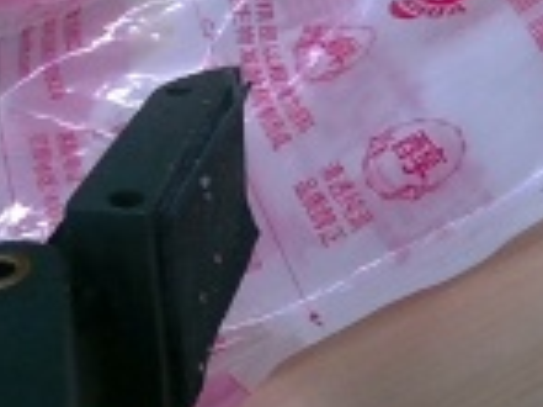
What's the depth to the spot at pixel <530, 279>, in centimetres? 17.5 cm
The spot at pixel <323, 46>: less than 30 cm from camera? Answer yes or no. yes
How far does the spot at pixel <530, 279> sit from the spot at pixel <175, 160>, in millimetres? 115 mm
